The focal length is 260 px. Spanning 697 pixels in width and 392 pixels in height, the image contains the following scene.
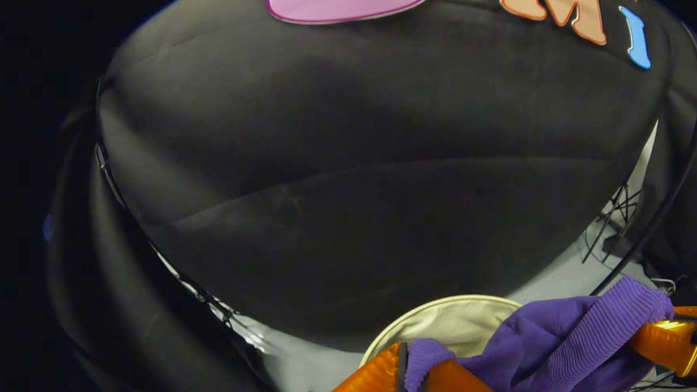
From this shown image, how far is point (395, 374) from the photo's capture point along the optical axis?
0.284ft

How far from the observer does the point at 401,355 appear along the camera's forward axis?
0.105 m

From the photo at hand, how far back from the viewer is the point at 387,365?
0.097 meters

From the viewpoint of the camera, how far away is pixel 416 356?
3.94 inches

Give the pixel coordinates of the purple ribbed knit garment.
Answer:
(555,343)

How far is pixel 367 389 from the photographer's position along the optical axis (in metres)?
0.075

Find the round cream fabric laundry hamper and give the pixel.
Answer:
[452,315]
